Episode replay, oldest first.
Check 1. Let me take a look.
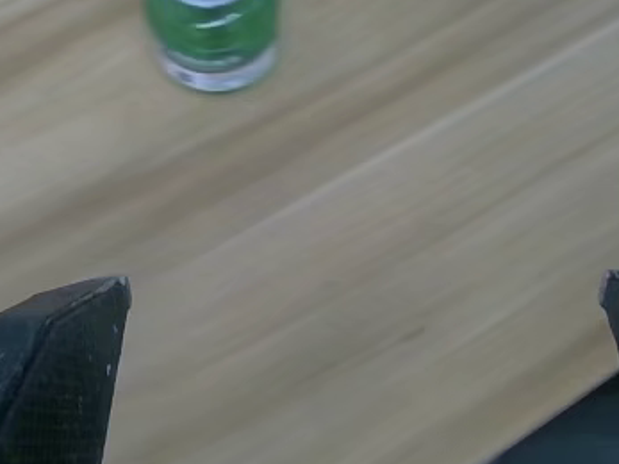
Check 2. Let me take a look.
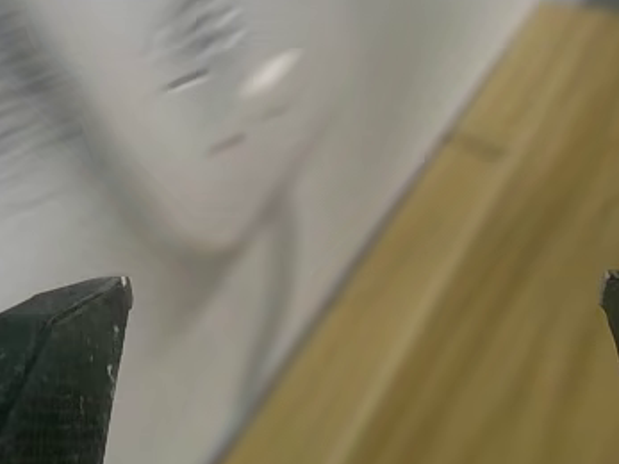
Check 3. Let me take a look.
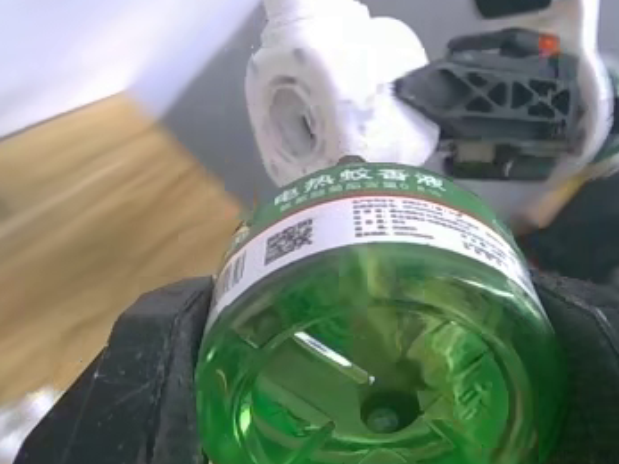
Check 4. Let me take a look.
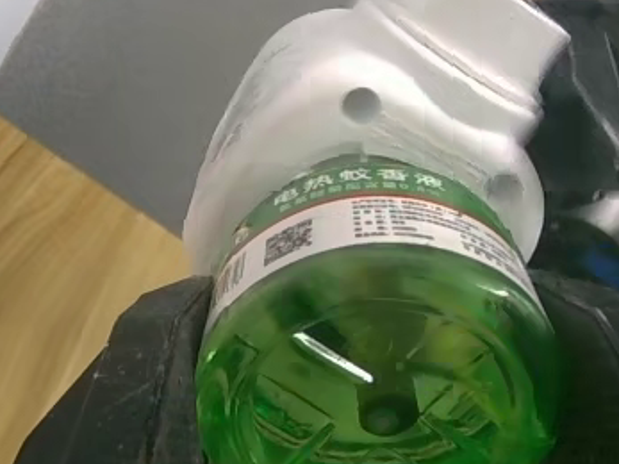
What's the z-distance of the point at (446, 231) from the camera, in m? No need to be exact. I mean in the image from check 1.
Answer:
0.24 metres
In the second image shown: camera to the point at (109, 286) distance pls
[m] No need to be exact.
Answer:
0.10 metres
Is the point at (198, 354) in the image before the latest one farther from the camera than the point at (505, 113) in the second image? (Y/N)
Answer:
N
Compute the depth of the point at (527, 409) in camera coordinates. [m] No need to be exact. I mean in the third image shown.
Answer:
0.08 metres
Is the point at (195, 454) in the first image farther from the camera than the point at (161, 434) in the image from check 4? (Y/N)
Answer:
Y
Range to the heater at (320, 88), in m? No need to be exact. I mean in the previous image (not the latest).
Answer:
0.22 metres
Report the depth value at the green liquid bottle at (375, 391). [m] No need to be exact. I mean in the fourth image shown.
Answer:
0.08 metres
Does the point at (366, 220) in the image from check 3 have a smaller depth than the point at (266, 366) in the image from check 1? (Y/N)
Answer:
Y
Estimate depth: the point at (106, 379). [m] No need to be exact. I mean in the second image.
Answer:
0.09 metres
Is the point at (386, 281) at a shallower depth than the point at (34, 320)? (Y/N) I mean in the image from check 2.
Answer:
N
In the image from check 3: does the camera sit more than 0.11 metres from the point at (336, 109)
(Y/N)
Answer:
Y
